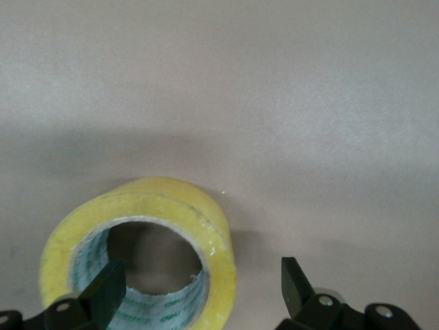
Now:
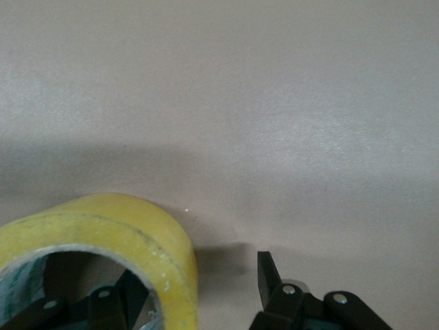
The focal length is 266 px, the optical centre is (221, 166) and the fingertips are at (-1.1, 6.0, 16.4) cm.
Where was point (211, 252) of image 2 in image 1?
[243, 228]
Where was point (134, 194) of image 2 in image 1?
[179, 178]
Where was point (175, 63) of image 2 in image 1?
[216, 65]
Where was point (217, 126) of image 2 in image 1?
[250, 120]
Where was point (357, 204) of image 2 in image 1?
[373, 190]
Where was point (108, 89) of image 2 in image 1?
[159, 88]
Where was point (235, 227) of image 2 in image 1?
[264, 207]
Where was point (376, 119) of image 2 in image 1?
[395, 114]
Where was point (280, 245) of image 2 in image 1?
[303, 224]
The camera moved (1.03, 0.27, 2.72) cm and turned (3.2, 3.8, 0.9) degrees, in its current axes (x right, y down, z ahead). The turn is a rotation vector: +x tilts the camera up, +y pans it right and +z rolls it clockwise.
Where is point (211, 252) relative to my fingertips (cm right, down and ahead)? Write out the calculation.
Match in image 1: (243, 228)
Lens distortion: small
Corrected for the turn = (243, 228) rotated by (-3.2, -3.8, -0.9) degrees = (227, 243)
Disparity in x = 227 - 211 = 16 px
Pixels from centre = 227 - 221 = 6 px
Depth = (focal length * move right - pixels from centre * move ahead) / disparity = (266 * 1.03 - 6 * 2.72) / 16 = (273.98 - 16.32) / 16 = 257.66 / 16 = 16.1 cm
Right of the camera = (x - centre x) * depth / focal length = (211 - 221) * 16.1 / 266 = -0.6 cm
Down from the camera = (y - centre y) * depth / focal length = (252 - 166) * 16.1 / 266 = 5.2 cm
From the fingertips = (right, down, depth) - fingertips = (-0.6, 5.2, 16.1) - (-1.1, 6.0, 16.4) = (0.5, -0.8, -0.3) cm
Is that point where the fingertips would close? yes
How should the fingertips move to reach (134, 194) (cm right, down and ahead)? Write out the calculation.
Match in image 1: (179, 178)
Lens distortion: small
Corrected for the turn = (179, 178) rotated by (-3.2, -3.8, -0.9) degrees = (161, 194)
Disparity in x = 161 - 134 = 27 px
Pixels from centre = 161 - 221 = -60 px
Depth = (focal length * move right - pixels from centre * move ahead) / disparity = (266 * 1.03 - (-60) * 2.72) / 27 = (273.98 - (-163.2)) / 27 = 437.18 / 27 = 16.2 cm
Right of the camera = (x - centre x) * depth / focal length = (134 - 221) * 16.2 / 266 = -5.3 cm
Down from the camera = (y - centre y) * depth / focal length = (194 - 166) * 16.2 / 266 = 1.7 cm
From the fingertips = (right, down, depth) - fingertips = (-5.3, 1.7, 16.2) - (-1.1, 6.0, 16.4) = (-4.2, -4.3, -0.2) cm
Is that point where the fingertips would close? no
